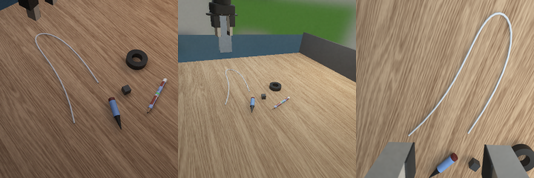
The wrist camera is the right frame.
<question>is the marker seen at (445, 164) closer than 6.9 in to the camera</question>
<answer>no</answer>
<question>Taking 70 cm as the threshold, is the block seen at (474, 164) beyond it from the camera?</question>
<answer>no</answer>
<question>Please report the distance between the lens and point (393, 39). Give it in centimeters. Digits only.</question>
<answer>30.8</answer>
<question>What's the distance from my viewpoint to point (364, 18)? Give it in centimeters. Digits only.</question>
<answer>30.2</answer>
